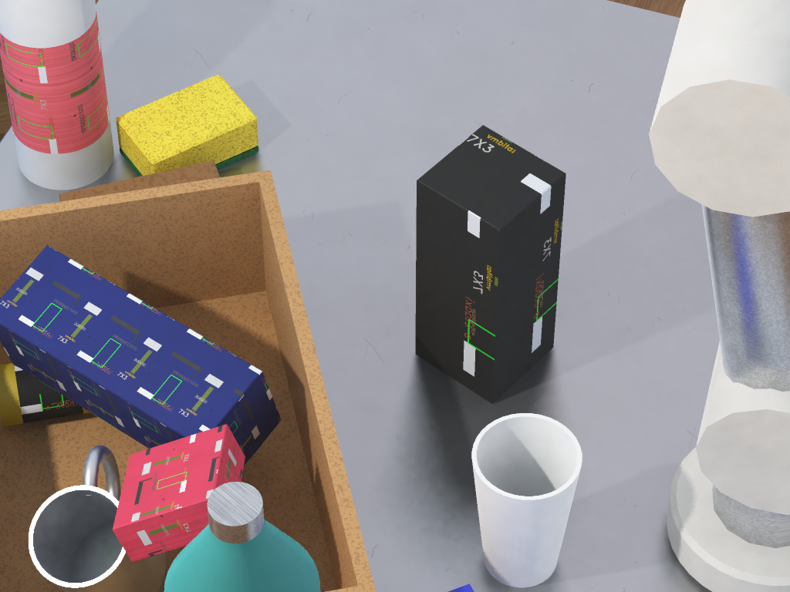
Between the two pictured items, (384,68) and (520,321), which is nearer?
(520,321)

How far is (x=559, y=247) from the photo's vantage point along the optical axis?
1.699 m

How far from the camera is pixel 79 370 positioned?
5.314 ft

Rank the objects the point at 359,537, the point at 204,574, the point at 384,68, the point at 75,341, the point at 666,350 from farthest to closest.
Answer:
the point at 384,68, the point at 666,350, the point at 75,341, the point at 359,537, the point at 204,574

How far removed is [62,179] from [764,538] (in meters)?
0.629

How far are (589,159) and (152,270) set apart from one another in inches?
14.66

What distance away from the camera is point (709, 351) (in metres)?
1.779

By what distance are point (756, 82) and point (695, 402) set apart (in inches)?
19.23

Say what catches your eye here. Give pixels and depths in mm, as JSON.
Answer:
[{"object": "box", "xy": [173, 491], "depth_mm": 1519}]

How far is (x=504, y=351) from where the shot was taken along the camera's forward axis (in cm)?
171.5

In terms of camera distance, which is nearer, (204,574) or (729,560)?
(204,574)

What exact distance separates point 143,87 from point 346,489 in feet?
1.794

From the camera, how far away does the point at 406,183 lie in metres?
1.896

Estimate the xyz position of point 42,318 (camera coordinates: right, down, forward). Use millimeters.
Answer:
(-241, 16, 1646)

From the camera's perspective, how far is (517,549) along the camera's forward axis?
5.244 ft

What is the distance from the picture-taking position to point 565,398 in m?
1.750

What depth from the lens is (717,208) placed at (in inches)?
54.06

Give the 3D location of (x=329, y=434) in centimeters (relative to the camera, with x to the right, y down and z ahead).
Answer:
(-4.3, 9.1, 157.4)
